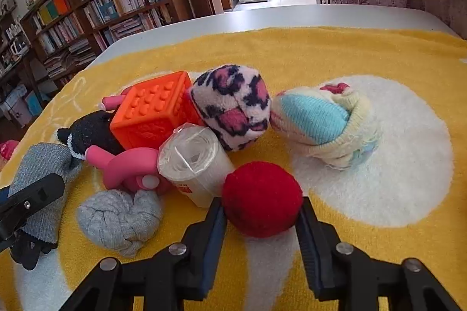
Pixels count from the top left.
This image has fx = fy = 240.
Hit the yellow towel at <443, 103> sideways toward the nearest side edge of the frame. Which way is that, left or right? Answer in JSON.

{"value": "right"}

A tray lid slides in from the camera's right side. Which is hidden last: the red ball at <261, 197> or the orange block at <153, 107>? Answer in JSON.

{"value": "the orange block"}

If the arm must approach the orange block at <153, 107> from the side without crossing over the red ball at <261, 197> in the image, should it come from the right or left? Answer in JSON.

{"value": "left"}

